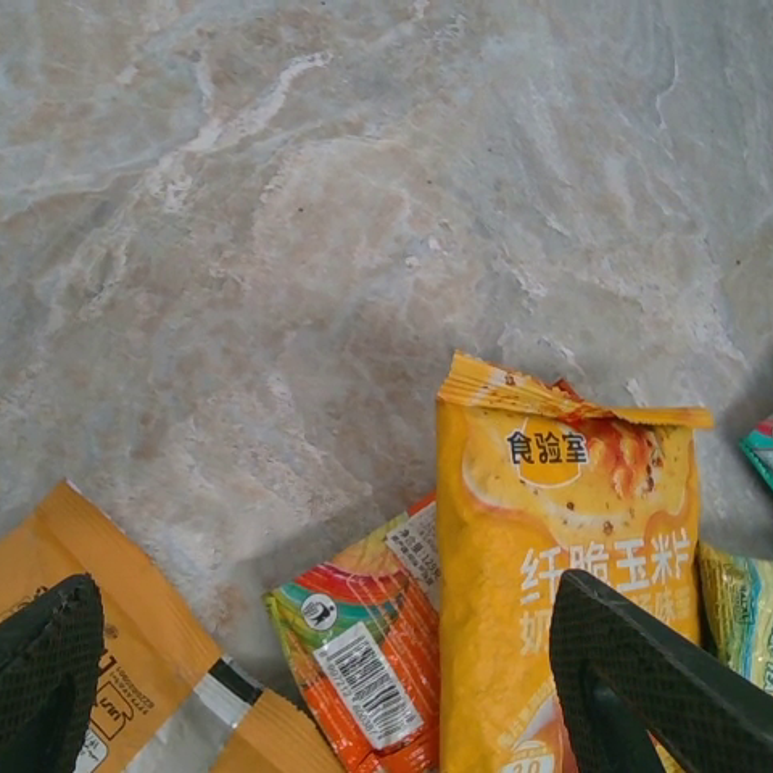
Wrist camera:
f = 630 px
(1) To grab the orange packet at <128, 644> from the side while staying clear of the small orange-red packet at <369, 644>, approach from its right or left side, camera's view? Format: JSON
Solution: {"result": "left"}
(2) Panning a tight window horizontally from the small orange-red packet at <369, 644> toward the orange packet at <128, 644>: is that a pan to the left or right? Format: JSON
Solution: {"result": "left"}
